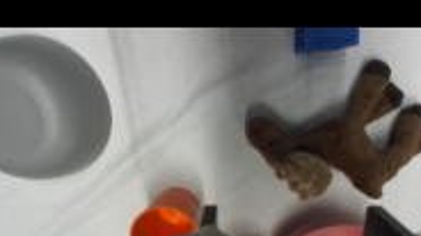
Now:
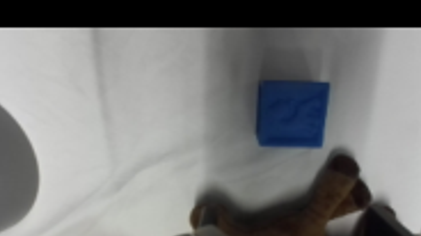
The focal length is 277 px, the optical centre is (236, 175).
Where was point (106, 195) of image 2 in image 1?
[169, 126]
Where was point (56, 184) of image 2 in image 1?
[126, 120]
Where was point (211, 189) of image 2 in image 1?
[259, 108]
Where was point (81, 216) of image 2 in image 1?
[149, 147]
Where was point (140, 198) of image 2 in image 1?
[198, 124]
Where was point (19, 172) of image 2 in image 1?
[98, 109]
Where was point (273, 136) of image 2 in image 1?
[315, 40]
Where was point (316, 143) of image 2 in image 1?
[354, 40]
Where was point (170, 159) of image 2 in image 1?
[222, 84]
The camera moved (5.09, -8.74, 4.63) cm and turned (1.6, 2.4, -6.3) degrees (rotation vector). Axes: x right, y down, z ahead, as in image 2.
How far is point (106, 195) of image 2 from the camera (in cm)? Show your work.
Same point in image 1: (169, 126)
Lens distortion: small
Corrected for the turn = (169, 126) rotated by (-1.6, -2.4, 6.3) degrees = (162, 126)
Shift in y = 126 - 195 = -69 px
Pixels from centre = 126 - 175 = -49 px
Depth = (focal length · move down - pixels from centre · move ahead) / shift = (277 · (-8.74) - (-49) · 4.63) / (-69) = (-2420.98 - (-226.87)) / (-69) = -2194.11 / (-69) = 31.8 cm
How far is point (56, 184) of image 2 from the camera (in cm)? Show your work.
Same point in image 1: (126, 120)
Lens distortion: small
Corrected for the turn = (126, 120) rotated by (-1.6, -2.4, 6.3) degrees = (119, 115)
Shift in y = 115 - 184 = -69 px
Pixels from centre = 115 - 175 = -60 px
Depth = (focal length · move down - pixels from centre · move ahead) / shift = (277 · (-8.74) - (-60) · 4.63) / (-69) = (-2420.98 - (-277.8)) / (-69) = -2143.18 / (-69) = 31.1 cm
